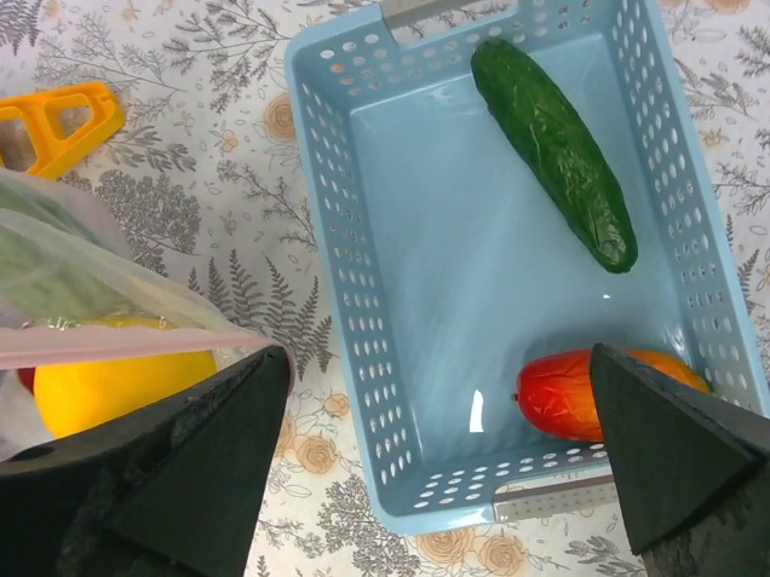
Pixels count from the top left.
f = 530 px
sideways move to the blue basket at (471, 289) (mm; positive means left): -20
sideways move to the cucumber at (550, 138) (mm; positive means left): -66
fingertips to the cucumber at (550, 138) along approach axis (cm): 19.6
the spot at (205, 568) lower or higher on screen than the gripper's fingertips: lower
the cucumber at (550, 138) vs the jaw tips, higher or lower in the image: higher
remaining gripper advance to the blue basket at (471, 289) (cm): 15.5
